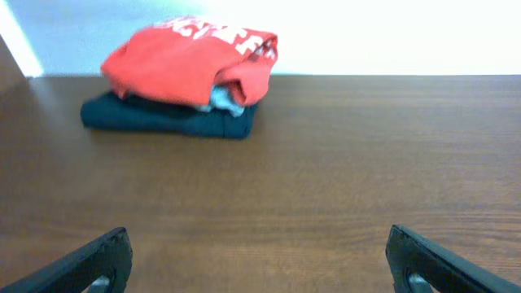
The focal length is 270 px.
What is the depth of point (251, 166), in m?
0.340
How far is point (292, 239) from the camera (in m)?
0.254
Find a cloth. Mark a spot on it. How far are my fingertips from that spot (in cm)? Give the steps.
Where the fingertips would meet: at (258, 240), depth: about 9.5 cm
Cloth: at (134, 114), depth: about 37.8 cm
Ahead = object depth - fingertip depth = 37.8 - 9.5 = 28.3 cm
Right of the fingertips: about -18.1 cm
Down from the fingertips: about -8.1 cm
Total distance = sqrt(ahead^2 + right^2 + down^2) = sqrt(28.3^2 + (-18.1)^2 + (-8.1)^2) = 34.6 cm
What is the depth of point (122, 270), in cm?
8.9
